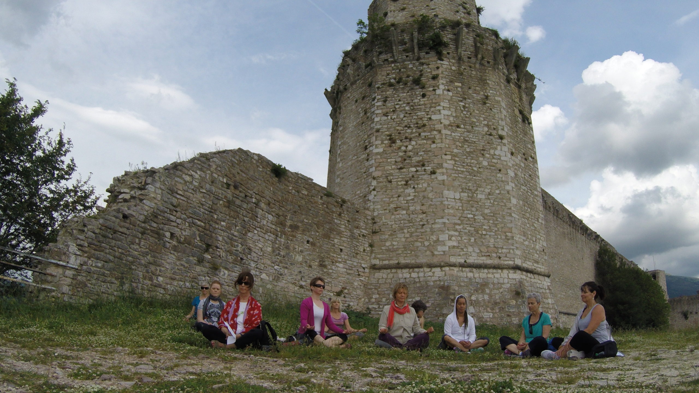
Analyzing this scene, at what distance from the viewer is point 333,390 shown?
369cm

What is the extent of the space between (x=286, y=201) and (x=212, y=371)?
26.5 ft

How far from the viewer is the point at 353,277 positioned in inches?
522

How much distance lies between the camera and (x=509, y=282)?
13.1m

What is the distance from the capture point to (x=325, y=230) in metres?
13.0

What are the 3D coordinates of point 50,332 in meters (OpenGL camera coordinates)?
(-3.44, -1.56, -5.51)

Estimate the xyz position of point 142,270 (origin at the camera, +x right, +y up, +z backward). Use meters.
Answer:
(-3.58, -1.28, -8.30)

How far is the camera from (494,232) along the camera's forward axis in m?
13.4

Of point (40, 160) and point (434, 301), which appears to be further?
point (40, 160)

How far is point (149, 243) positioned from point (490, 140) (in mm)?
10104

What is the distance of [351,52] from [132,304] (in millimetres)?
11999

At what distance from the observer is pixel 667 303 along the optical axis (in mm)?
25875

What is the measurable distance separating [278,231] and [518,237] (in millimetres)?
6890

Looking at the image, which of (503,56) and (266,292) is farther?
(503,56)

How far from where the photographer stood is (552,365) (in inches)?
205

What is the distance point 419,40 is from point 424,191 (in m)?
5.14

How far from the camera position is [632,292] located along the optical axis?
23250mm

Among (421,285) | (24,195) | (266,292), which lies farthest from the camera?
(24,195)

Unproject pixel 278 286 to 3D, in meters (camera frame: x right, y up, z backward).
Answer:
(-1.69, -2.12, -11.30)

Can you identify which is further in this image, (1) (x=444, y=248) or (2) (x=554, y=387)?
(1) (x=444, y=248)

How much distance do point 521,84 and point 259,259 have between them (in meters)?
11.3

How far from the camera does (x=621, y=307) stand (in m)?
22.7

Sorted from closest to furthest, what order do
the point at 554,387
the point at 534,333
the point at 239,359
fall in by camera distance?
the point at 554,387 → the point at 239,359 → the point at 534,333
